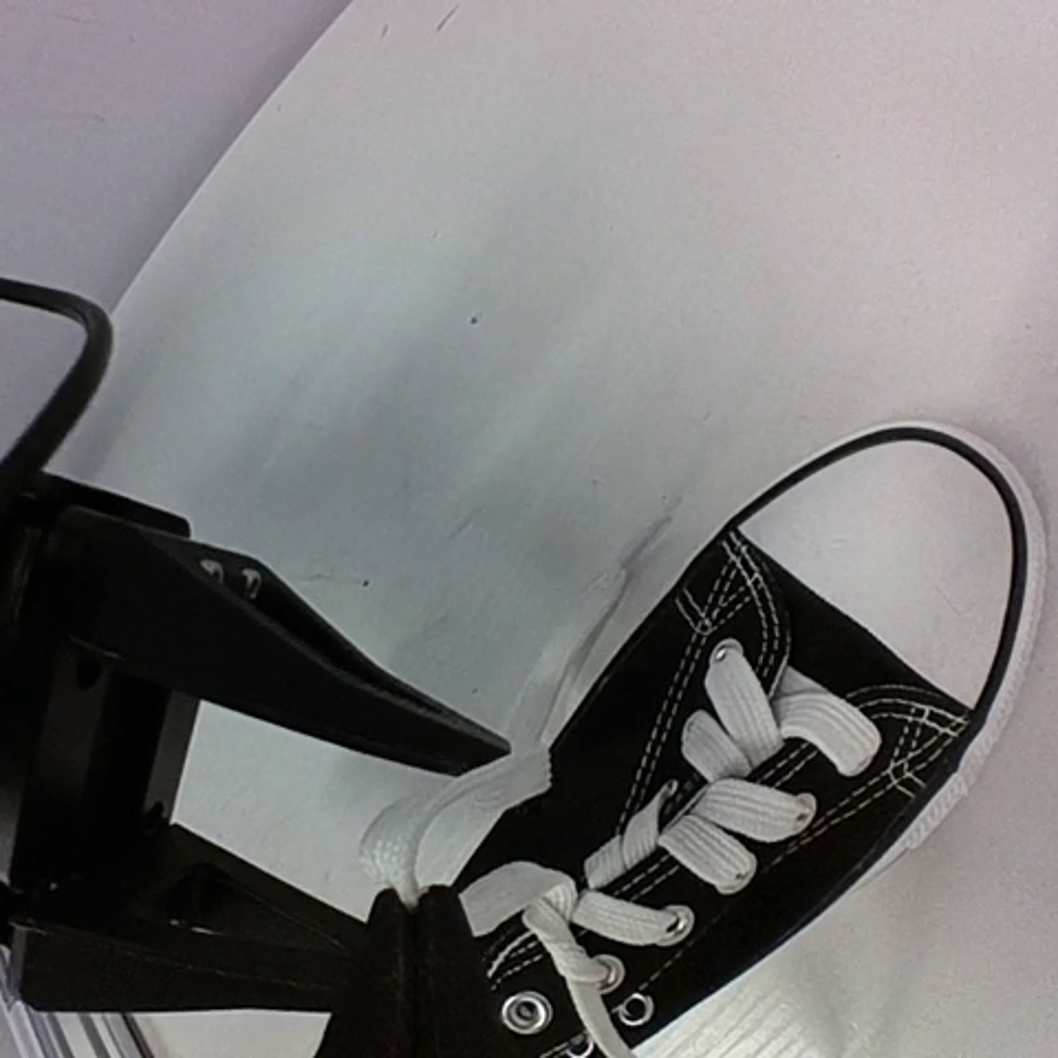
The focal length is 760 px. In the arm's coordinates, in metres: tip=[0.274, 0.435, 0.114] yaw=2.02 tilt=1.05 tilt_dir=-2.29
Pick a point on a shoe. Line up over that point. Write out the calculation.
Shoe: pixel (801, 710)
Spot straight below the gripper: (587, 895)
Error right in the picture: about 0.043 m
Error up in the picture: about 0.031 m
Picture right, in the arm's axes = (cos(yaw), sin(yaw)) = (cos(2.02), sin(2.02)) = (-0.434, 0.901)
Picture up, in the arm's axes = (-sin(yaw), cos(yaw)) = (-0.901, -0.434)
Move = error right * picture right + error up * picture up = 0.043 * (-0.434, 0.901) + 0.031 * (-0.901, -0.434) = (-0.047, 0.025) m
Target = tip + move = (0.274, 0.435) + (-0.047, 0.025) = (0.227, 0.460) m
Length of the move = sqrt((-0.047)^2 + 0.025^2) = 0.053 m
Lined up already (within 0.02 m)? 0.053 >= 0.02, so no
